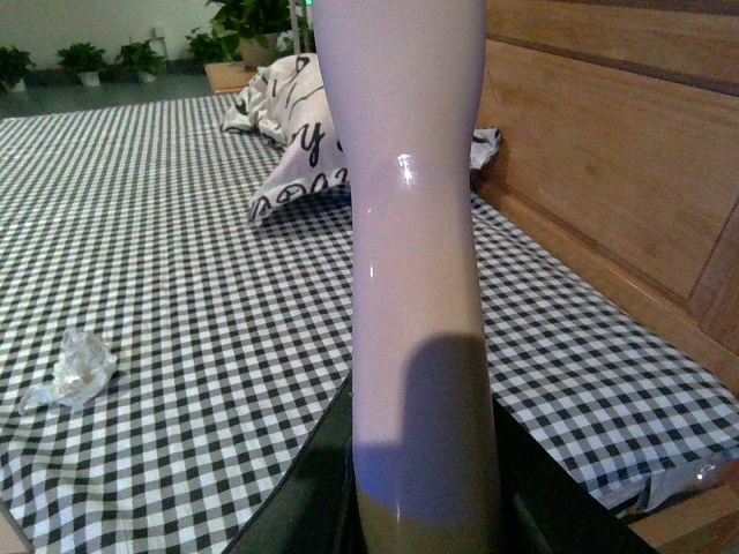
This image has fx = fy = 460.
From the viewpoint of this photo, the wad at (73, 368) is 18.2 inches away.
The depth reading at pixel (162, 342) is 20.4 inches.
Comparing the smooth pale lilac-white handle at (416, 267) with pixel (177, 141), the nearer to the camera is the smooth pale lilac-white handle at (416, 267).
